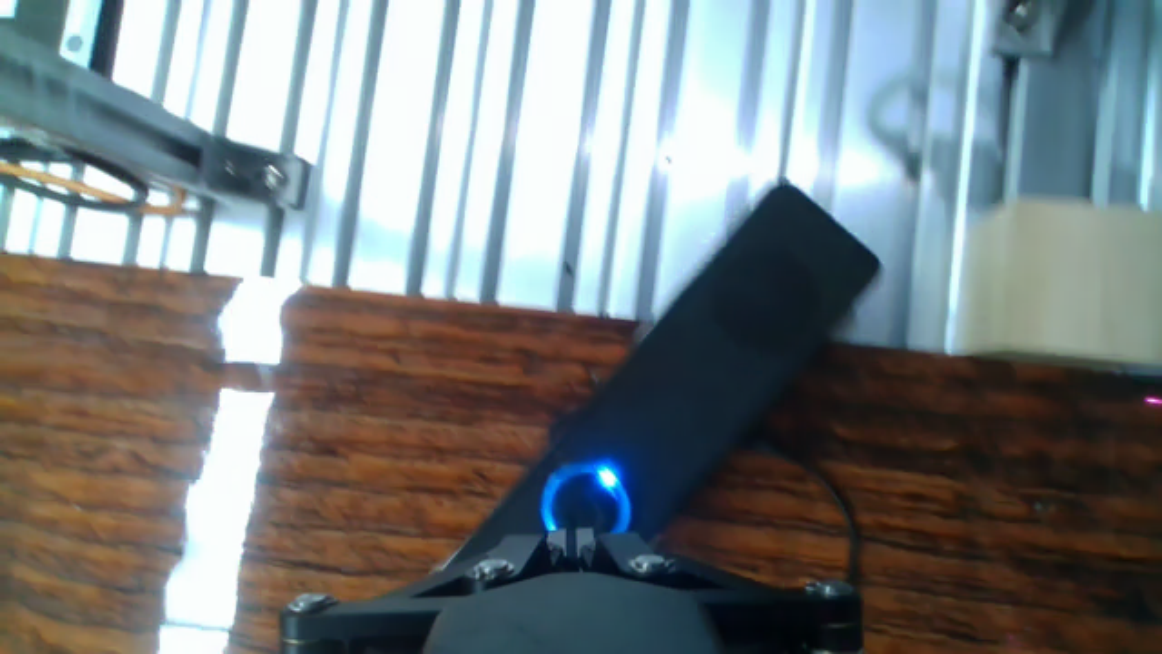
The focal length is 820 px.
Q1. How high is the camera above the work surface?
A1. 15.8 inches

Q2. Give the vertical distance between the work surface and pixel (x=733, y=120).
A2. 0.0 inches

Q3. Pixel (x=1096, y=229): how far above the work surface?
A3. 2.3 inches

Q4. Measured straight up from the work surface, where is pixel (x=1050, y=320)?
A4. 2.3 inches

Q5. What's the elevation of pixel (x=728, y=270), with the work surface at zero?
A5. 2.4 inches

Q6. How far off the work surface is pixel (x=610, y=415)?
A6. 2.4 inches

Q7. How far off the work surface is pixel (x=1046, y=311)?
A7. 2.3 inches

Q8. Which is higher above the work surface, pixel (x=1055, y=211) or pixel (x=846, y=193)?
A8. Pixel (x=1055, y=211)

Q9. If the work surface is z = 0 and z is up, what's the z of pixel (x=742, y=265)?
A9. 2.4 inches

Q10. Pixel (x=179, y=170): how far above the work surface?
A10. 2.0 inches

